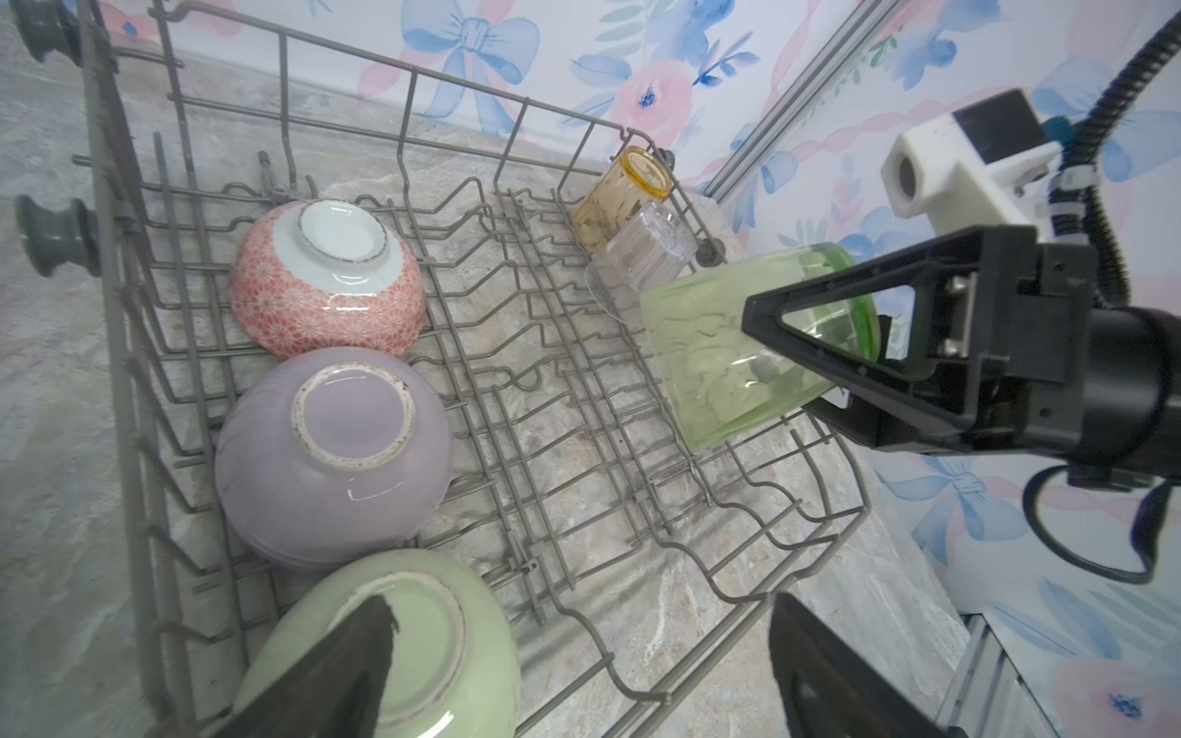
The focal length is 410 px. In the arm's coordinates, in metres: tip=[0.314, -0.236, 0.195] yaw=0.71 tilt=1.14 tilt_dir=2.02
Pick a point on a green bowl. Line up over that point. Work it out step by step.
Green bowl: at (416, 638)
Going straight down, the gripper lands at: (461, 649)
Gap right in the picture ≈ -0.017 m
Gap up in the picture ≈ 0.004 m
Picture right, in the arm's axes = (cos(yaw), sin(yaw)) = (cos(0.71), sin(0.71)) = (0.758, 0.652)
Picture up, in the arm's axes = (-sin(yaw), cos(yaw)) = (-0.652, 0.758)
Move = gap right * picture right + gap up * picture up = -0.017 * (0.758, 0.652) + 0.004 * (-0.652, 0.758) = (-0.015, -0.008) m
Goal = tip + move = (0.314, -0.236) + (-0.015, -0.008) = (0.299, -0.244) m
Distance to move = sqrt((-0.015)^2 + (-0.008)^2) = 0.017 m
Lined up already (within 0.02 m)? 0.017 < 0.02, so yes
